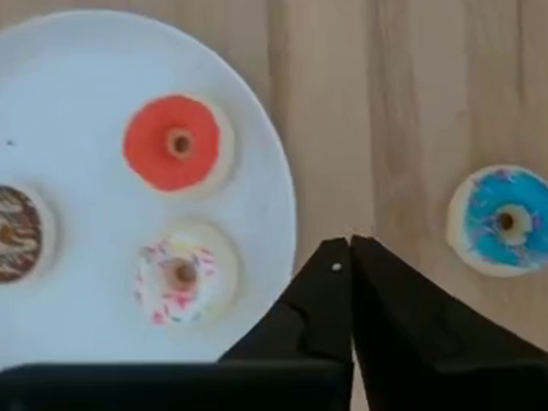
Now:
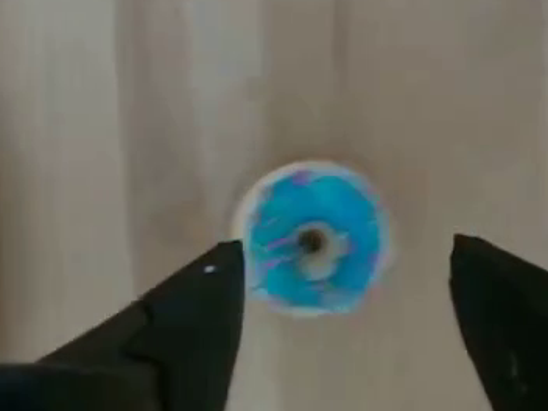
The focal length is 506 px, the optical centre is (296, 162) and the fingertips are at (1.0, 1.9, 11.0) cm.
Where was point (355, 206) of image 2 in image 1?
[541, 194]
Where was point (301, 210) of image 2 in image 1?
[503, 196]
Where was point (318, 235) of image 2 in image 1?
[510, 217]
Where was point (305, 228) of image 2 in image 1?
[504, 209]
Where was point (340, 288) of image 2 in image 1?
[532, 250]
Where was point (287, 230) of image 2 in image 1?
[493, 209]
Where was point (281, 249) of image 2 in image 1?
[487, 223]
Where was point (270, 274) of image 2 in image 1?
[481, 239]
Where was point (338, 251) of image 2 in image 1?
[527, 226]
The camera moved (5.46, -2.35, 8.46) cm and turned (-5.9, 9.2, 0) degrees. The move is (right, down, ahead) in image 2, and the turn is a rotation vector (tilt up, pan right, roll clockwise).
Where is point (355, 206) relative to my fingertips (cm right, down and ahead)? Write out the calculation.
Same point in image 1: (541, 194)
Lens distortion: small
Without the rotation = (541, 194) rotated by (5.9, -9.2, 0) degrees = (447, 141)
Shift in x = 447 - 355 = 92 px
Pixels from centre = 447 - 296 = 151 px
Depth = (focal length * move right - pixels from centre * move ahead) / shift = (506 * 5.46 - 151 * 8.46) / 92 = (2762.76 - 1277.46) / 92 = 1485.3 / 92 = 16.1 cm
Right of the camera = (x - centre x) * depth / focal length = (355 - 296) * 16.1 / 506 = 1.9 cm
Down from the camera = (y - centre y) * depth / focal length = (206 - 162) * 16.1 / 506 = 1.4 cm
Offset = (right, down, depth) - fingertips = (1.9, 1.4, 16.1) - (1.0, 1.9, 11.0) = (0.9, -0.5, 5.1) cm
If I closed now, would that point be between the fingertips? no
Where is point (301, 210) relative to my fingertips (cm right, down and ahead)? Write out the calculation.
Same point in image 1: (503, 196)
Lens distortion: small
Without the rotation = (503, 196) rotated by (5.9, -9.2, 0) degrees = (413, 143)
Shift in x = 413 - 301 = 112 px
Pixels from centre = 413 - 296 = 117 px
Depth = (focal length * move right - pixels from centre * move ahead) / shift = (506 * 5.46 - 117 * 8.46) / 112 = (2762.76 - 989.82) / 112 = 1772.94 / 112 = 15.8 cm
Right of the camera = (x - centre x) * depth / focal length = (301 - 296) * 15.8 / 506 = 0.2 cm
Down from the camera = (y - centre y) * depth / focal length = (210 - 162) * 15.8 / 506 = 1.5 cm
Offset = (right, down, depth) - fingertips = (0.2, 1.5, 15.8) - (1.0, 1.9, 11.0) = (-0.8, -0.4, 4.8) cm
If I closed now, would that point be between the fingertips? no
